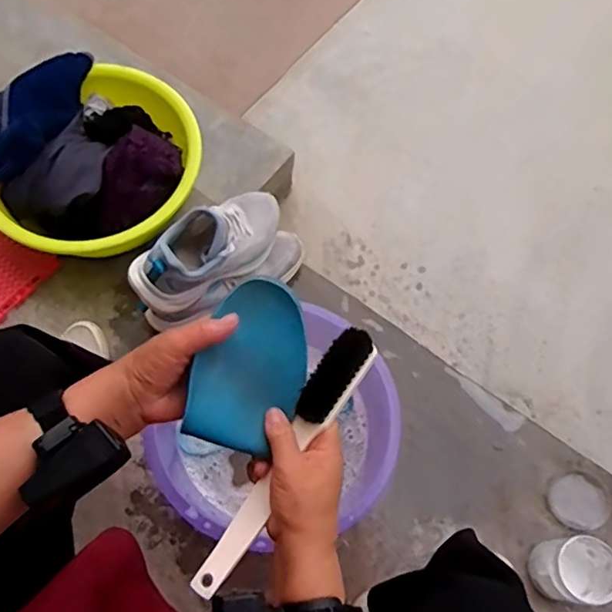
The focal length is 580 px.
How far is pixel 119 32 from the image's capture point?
1753mm

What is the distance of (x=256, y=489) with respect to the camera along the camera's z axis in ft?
1.44

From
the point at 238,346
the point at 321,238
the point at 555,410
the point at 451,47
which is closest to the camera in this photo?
the point at 238,346

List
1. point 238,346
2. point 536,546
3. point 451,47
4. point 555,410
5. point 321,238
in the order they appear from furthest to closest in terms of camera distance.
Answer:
point 451,47
point 321,238
point 555,410
point 536,546
point 238,346

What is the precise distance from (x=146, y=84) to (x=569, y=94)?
4.189 ft

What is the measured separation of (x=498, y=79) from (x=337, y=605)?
1718 mm

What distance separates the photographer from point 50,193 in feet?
3.03

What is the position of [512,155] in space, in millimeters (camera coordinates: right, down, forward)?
(549, -397, 1595)

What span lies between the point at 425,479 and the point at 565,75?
141.6 cm

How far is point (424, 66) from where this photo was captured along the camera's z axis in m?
1.73

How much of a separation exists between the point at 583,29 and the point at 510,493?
1.50 meters

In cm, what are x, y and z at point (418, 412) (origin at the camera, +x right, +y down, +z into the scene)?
(17.8, 17.0, 91.6)

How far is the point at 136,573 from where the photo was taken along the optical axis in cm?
60.2

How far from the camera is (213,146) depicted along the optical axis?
1.37 meters

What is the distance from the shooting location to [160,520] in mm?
826

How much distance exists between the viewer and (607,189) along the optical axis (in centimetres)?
154.3

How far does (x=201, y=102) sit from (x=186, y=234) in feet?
2.12

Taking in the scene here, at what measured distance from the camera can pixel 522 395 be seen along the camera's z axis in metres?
1.30

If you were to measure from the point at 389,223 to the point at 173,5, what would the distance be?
995 millimetres

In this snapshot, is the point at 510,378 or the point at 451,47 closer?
the point at 510,378

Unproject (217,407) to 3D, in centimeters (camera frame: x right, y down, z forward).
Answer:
(-6.7, 7.7, 43.4)

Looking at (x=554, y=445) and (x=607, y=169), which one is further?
(x=607, y=169)

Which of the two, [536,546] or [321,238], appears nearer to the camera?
[536,546]
